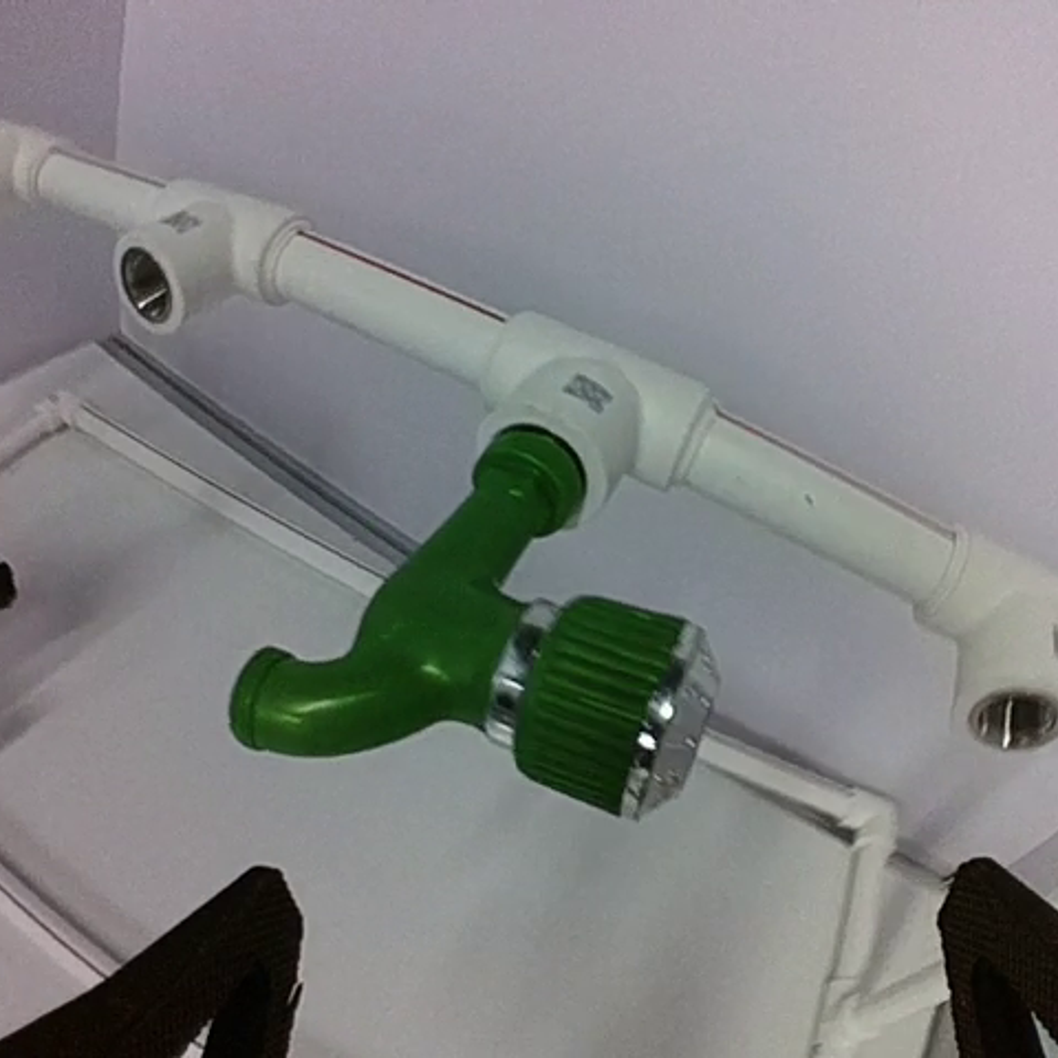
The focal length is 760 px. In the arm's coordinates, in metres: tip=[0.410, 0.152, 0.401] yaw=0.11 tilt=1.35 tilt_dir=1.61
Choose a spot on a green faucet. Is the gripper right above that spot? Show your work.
Green faucet: at (598, 688)
Where the gripper would land: below the picture
Gap right in the picture ≈ -0.005 m
Gap up in the picture ≈ 0.041 m
Picture right, in the arm's axes = (cos(yaw), sin(yaw)) = (cos(0.11), sin(0.11)) = (0.994, 0.110)
Picture up, in the arm's axes = (-sin(yaw), cos(yaw)) = (-0.110, 0.994)
Move = gap right * picture right + gap up * picture up = -0.005 * (0.994, 0.110) + 0.041 * (-0.110, 0.994) = (-0.009, 0.040) m
Goal = tip + move = (0.410, 0.152) + (-0.009, 0.040) = (0.401, 0.192) m
Length of the move = sqrt((-0.009)^2 + 0.040^2) = 0.041 m
Lined up (within 0.02 m)? 0.041 >= 0.02, so no
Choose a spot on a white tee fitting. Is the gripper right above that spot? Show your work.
White tee fitting: at (210, 247)
Where the gripper would land: below the picture
Gap right in the picture ≈ -0.141 m
Gap up in the picture ≈ 0.183 m
Picture right, in the arm's axes = (cos(yaw), sin(yaw)) = (cos(0.11), sin(0.11)) = (0.994, 0.110)
Picture up, in the arm's axes = (-sin(yaw), cos(yaw)) = (-0.110, 0.994)
Move = gap right * picture right + gap up * picture up = -0.141 * (0.994, 0.110) + 0.183 * (-0.110, 0.994) = (-0.160, 0.166) m
Goal = tip + move = (0.410, 0.152) + (-0.160, 0.166) = (0.250, 0.318) m
Length of the move = sqrt((-0.160)^2 + 0.166^2) = 0.231 m
Lined up (within 0.02 m)? 0.231 >= 0.02, so no
